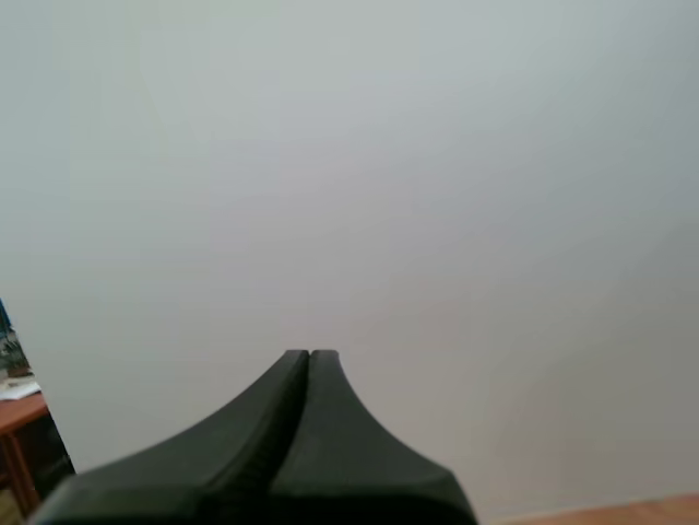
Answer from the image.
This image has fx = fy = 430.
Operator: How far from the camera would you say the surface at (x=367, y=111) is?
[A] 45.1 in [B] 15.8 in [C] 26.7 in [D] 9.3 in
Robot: [B]
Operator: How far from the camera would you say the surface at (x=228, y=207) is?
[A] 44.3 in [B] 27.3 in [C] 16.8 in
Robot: [C]
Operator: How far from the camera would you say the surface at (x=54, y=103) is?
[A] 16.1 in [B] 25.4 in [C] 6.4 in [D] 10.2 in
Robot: [A]
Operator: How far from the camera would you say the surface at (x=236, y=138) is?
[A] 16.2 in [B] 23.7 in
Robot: [A]
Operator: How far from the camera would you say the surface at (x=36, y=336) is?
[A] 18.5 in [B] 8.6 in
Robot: [A]
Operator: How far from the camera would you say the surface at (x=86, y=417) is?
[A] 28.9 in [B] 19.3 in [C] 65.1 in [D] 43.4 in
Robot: [B]
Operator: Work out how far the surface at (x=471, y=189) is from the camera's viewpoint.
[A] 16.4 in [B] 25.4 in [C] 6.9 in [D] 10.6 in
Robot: [A]
